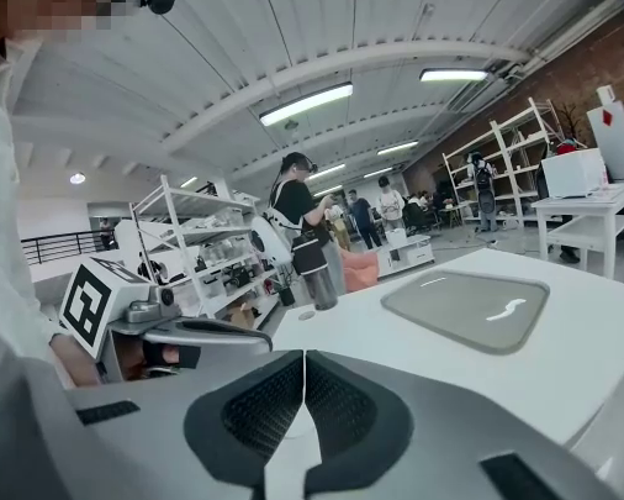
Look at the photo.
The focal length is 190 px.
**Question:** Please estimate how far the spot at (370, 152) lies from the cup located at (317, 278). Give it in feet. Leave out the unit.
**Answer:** 17.4

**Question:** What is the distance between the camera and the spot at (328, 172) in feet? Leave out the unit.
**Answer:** 15.7

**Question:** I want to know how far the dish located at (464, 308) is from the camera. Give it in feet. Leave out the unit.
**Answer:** 1.1

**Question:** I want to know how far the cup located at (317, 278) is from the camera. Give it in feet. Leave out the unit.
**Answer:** 1.9

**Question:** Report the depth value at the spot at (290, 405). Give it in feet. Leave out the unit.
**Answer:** 0.3

